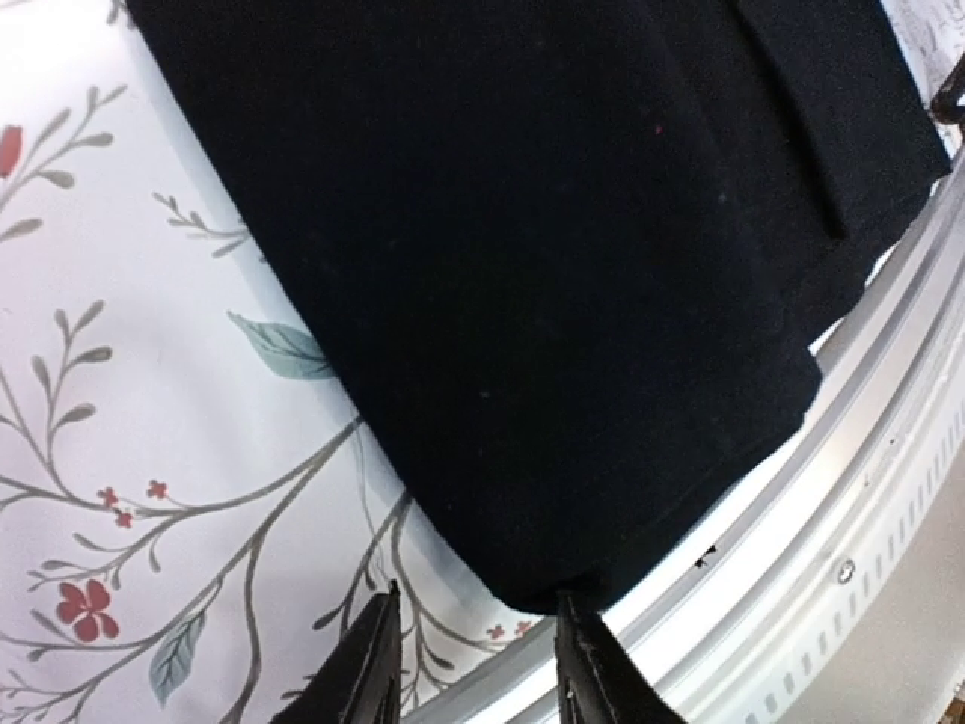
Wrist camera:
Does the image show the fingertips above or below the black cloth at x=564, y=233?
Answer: Below
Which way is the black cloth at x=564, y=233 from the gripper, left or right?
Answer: Right
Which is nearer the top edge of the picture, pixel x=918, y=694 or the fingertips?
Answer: The fingertips
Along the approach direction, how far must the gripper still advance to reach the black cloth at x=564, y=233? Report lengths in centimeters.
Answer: Approx. 4 centimeters
